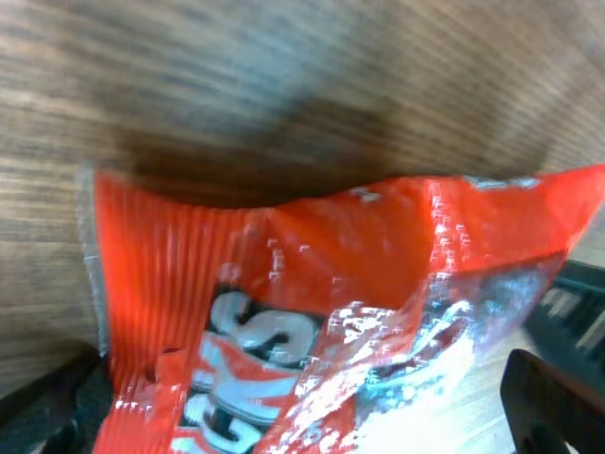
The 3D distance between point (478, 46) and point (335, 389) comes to 10 cm.
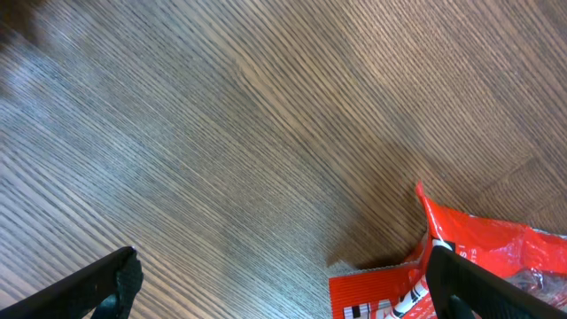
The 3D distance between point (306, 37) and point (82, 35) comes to 12 cm.
